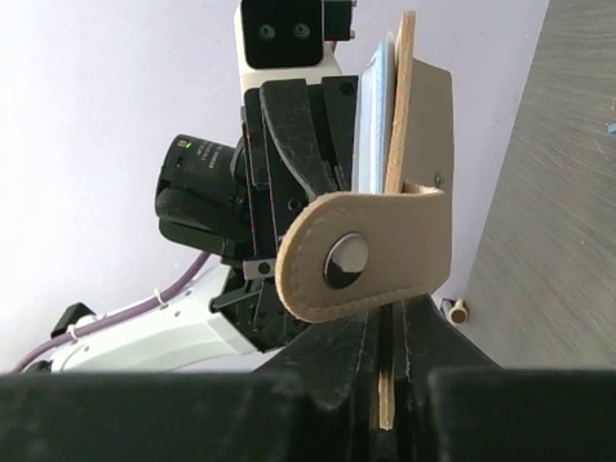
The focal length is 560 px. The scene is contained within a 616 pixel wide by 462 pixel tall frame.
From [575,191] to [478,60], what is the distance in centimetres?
31.6

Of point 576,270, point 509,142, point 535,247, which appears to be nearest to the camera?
point 576,270

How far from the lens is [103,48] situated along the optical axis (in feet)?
2.483

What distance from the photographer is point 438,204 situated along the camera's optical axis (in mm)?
105

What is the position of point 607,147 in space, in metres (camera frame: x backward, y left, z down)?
(-0.426, -0.247, -0.069)

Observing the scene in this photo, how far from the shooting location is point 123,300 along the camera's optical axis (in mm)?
862

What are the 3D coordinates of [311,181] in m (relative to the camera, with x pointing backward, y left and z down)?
(-0.237, -0.003, -0.021)

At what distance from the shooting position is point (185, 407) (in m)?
0.035

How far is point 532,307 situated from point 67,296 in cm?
65.7

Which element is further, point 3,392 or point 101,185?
point 101,185

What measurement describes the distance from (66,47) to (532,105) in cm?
59.1

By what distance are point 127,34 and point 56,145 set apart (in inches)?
7.06

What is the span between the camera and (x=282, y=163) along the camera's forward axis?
27.3 centimetres

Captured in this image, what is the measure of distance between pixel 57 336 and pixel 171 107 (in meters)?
0.364

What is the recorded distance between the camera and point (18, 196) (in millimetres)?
828

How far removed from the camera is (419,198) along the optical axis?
0.331ft

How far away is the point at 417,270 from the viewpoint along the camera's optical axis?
103mm

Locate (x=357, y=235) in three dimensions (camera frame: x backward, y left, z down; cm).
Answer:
(-9.2, -0.8, 0.1)

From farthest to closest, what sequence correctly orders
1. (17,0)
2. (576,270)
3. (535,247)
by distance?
(17,0)
(535,247)
(576,270)

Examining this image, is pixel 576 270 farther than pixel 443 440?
Yes

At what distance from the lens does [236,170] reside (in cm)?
35.2

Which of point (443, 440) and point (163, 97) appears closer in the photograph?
point (443, 440)

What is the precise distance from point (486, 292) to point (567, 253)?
0.670 feet
